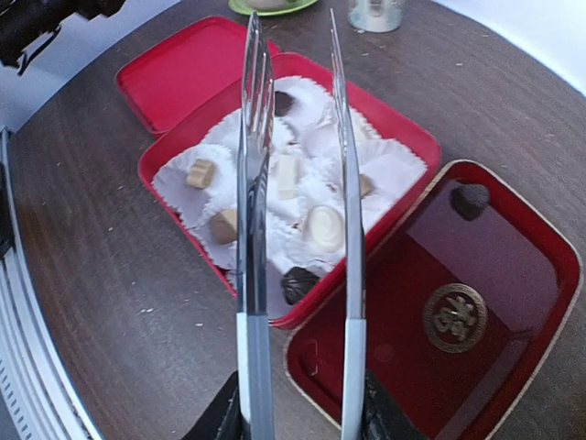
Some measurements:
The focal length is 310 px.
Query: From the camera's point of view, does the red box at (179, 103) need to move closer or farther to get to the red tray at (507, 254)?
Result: closer
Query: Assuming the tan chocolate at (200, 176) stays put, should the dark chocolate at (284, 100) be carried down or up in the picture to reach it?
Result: down
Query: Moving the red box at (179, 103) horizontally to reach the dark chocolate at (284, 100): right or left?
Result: right
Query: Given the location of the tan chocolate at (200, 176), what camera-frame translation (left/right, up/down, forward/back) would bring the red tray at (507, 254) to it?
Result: 0.271 m to the left, 0.069 m up, 0.039 m forward
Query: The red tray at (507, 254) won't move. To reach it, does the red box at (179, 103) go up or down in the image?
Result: down
